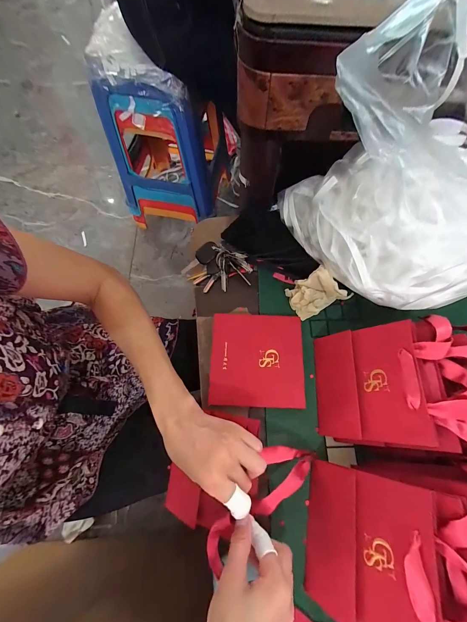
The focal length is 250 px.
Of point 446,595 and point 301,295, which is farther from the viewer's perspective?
point 301,295

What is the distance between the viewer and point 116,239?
3.564ft

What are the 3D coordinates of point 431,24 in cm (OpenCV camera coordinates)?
(19.9, -28.6, 25.7)

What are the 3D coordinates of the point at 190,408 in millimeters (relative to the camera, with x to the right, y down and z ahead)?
(-51, 117, 302)

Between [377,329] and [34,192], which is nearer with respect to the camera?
[377,329]

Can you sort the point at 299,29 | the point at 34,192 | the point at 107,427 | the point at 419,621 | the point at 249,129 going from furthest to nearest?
the point at 34,192, the point at 107,427, the point at 249,129, the point at 299,29, the point at 419,621

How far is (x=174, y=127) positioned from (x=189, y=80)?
158 millimetres

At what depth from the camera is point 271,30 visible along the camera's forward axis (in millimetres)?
283

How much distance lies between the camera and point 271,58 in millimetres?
315

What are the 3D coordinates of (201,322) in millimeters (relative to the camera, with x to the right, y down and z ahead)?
(-52, 19, 425)

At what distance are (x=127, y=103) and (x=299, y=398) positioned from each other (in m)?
0.85

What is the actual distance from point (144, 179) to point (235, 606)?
3.362 feet

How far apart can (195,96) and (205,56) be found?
218 mm

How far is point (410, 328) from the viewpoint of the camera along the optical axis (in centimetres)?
30.1

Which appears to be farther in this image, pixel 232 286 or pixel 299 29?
pixel 232 286

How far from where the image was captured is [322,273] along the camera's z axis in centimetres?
37.5

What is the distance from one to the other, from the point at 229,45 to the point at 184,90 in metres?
0.15

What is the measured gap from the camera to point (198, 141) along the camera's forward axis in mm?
970

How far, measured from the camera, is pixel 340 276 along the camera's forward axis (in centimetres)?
35.4

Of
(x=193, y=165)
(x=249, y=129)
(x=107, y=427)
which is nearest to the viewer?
(x=249, y=129)

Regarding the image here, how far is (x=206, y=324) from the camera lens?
420 mm

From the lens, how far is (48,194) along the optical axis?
1.18 m

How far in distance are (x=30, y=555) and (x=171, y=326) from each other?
2.299 ft
